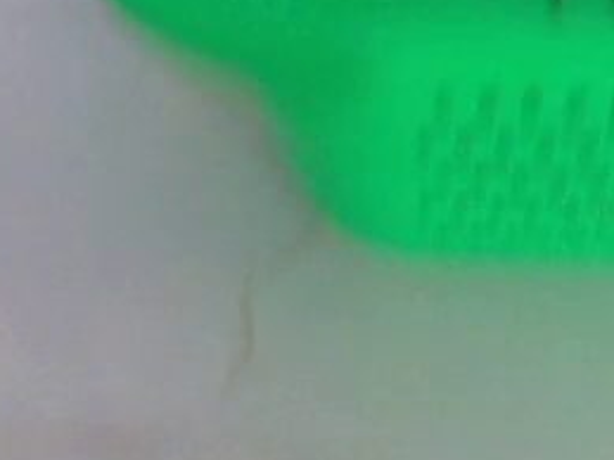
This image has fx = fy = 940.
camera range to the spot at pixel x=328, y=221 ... 240 millimetres
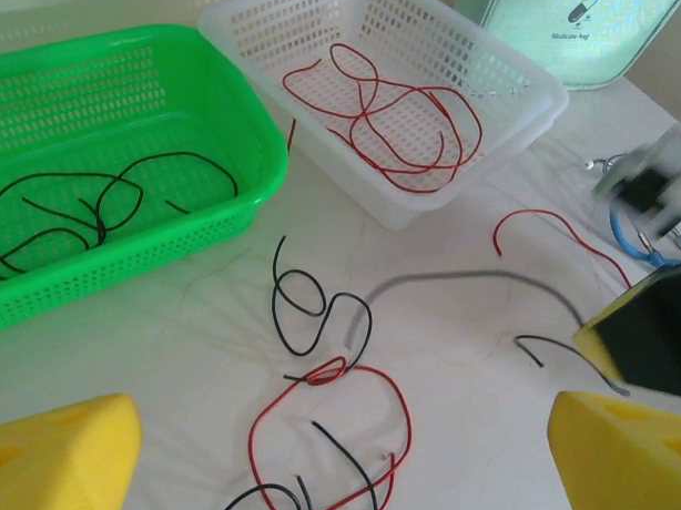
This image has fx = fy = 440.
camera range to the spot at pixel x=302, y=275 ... 435 millimetres
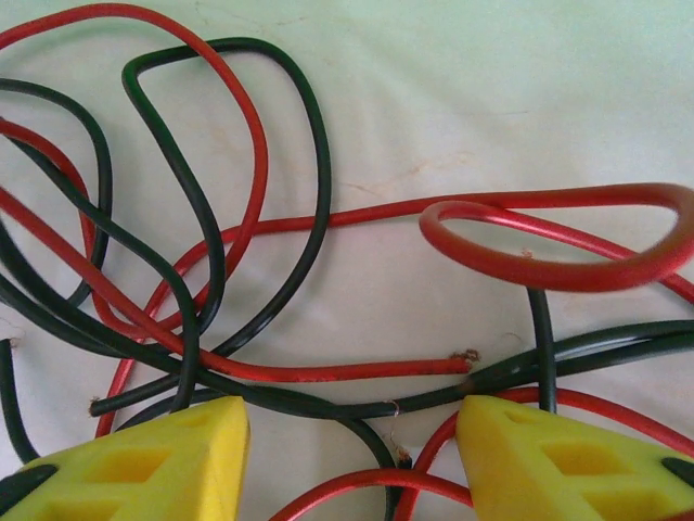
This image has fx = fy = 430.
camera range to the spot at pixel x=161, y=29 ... 116 millimetres
